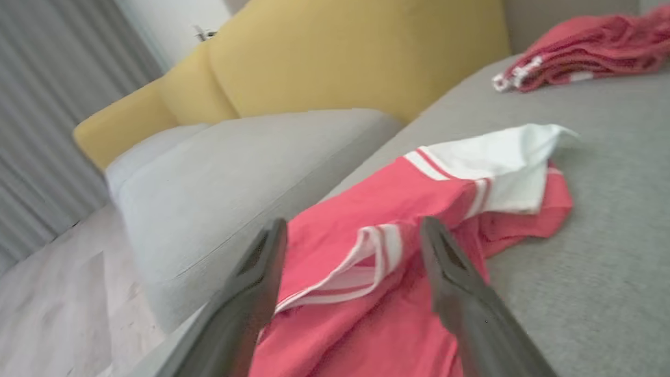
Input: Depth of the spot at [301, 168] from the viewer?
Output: 0.579 metres
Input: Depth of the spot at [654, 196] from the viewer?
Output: 0.175 metres
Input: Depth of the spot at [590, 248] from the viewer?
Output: 0.165 metres
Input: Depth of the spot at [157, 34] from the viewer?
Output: 2.648 metres
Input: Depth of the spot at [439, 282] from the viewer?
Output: 0.082 metres
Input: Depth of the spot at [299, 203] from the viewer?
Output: 0.545 metres
